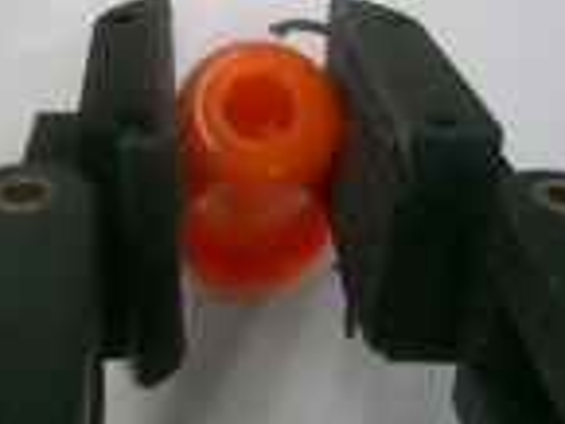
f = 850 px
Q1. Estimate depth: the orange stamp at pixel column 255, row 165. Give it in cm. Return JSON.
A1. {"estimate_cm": 10.0}

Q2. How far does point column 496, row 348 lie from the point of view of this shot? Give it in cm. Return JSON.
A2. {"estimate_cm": 8.1}

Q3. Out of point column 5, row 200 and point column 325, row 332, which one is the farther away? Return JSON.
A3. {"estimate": "point column 325, row 332"}

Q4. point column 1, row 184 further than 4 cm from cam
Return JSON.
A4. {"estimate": true}

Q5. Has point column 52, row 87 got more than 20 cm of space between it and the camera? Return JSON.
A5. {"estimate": false}

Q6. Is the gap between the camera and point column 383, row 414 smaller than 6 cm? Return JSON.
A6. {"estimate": false}

